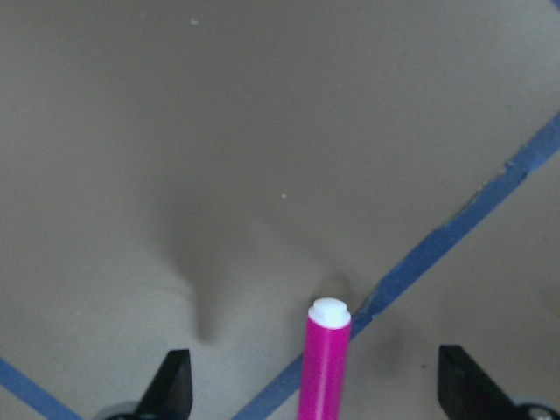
the pink pen seen at 323,363 camera range (centimetres) = 14.3
Euclidean distance point 160,270 to point 190,248 (centimetres) = 1.4
depth to point 160,270 (centimetres) = 15.1
estimated depth of point 8,150 (centimetres) = 14.1
distance camera to point 475,185 (centimetres) = 14.4
point-to-point distance point 437,92–the pink pen seen at 323,363 (centimetres) = 10.1
point 437,92 distance to camera (centimetres) = 13.7
point 541,241 depth (centimetres) = 14.9
